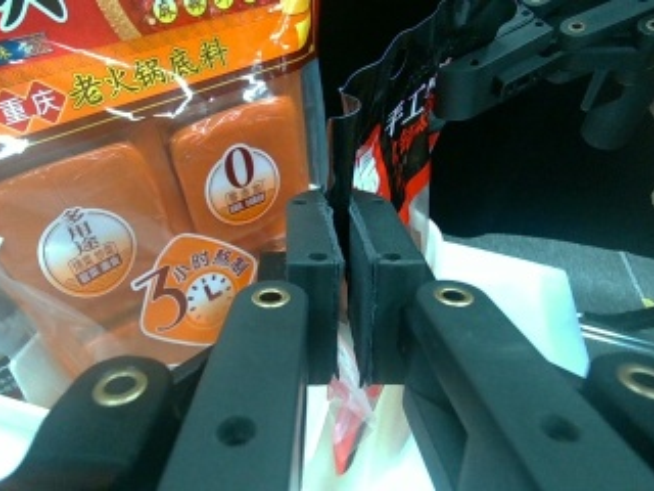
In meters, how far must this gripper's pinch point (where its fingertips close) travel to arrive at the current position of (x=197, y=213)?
0.096

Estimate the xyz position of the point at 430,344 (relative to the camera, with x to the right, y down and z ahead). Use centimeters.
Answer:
(1.6, 1.5, 6.9)

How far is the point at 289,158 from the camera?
0.202 m

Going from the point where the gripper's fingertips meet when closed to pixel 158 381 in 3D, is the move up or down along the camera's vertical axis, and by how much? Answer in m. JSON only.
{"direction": "down", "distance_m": 0.023}

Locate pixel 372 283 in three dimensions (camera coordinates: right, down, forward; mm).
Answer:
(8, 7, 83)

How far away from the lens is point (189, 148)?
17.5 centimetres

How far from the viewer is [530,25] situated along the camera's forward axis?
6.24 inches

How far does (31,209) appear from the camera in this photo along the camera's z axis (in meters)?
0.149

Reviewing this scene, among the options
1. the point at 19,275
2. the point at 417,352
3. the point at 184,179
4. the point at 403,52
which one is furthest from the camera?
the point at 184,179

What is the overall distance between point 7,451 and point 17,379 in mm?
59

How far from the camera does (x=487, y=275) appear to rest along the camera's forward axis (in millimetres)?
354

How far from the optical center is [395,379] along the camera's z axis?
0.295 ft

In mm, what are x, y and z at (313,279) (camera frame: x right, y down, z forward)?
(-3, 6, 84)

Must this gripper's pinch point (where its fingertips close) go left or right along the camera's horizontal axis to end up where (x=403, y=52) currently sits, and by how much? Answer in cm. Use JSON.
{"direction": "right", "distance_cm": 2.3}

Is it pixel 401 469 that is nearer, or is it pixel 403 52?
pixel 403 52

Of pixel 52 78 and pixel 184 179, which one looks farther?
pixel 184 179

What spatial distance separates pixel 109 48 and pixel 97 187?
4.9cm

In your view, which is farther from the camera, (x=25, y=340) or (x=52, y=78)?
(x=25, y=340)

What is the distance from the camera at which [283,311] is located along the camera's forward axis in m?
0.071

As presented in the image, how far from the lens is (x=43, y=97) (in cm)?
14.2

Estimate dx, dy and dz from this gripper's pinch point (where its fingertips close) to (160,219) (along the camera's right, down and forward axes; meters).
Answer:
(-0.067, -0.006, 0.070)

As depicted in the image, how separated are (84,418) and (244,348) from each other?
21 millimetres

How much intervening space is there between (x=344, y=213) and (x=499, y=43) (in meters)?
0.094

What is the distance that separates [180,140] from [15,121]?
55 mm

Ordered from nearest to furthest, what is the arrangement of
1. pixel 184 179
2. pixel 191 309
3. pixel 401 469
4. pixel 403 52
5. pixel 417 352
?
pixel 417 352, pixel 403 52, pixel 184 179, pixel 191 309, pixel 401 469

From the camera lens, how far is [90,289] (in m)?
0.168
